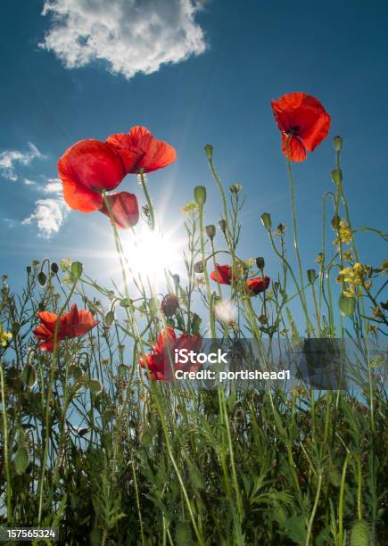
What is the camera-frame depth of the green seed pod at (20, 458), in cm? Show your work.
Opposite edges: (20, 446), (20, 475)
True size across the view ≈ 2.2 cm
Apparent size = 475 − 446 = 29 px
Focal length ≈ 320 px
Depth = focal length × true size ÷ apparent size = 320 × 2.2 ÷ 29 = 24.3 cm
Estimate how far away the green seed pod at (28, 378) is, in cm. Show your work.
Opposite edges: (27, 363), (31, 389)
True size across the view ≈ 2.6 cm
Apparent size = √((31 − 27)² + (389 − 363)²) = 26 px
Depth = focal length × true size ÷ apparent size = 320 × 2.6 ÷ 26 = 32.0 cm
